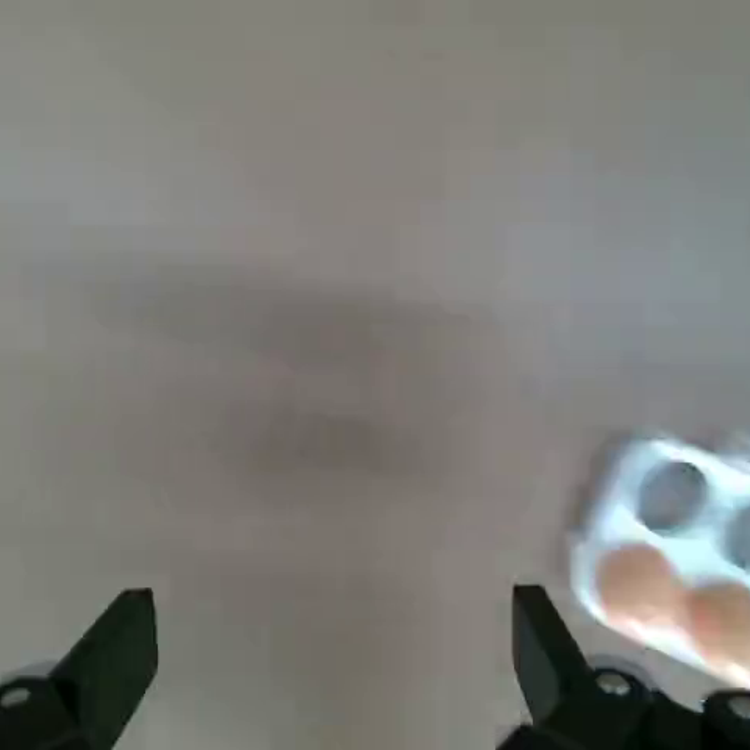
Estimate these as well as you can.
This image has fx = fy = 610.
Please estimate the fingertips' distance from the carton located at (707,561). About 24.1 centimeters
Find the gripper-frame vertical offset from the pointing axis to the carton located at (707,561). Down 5.8 centimeters
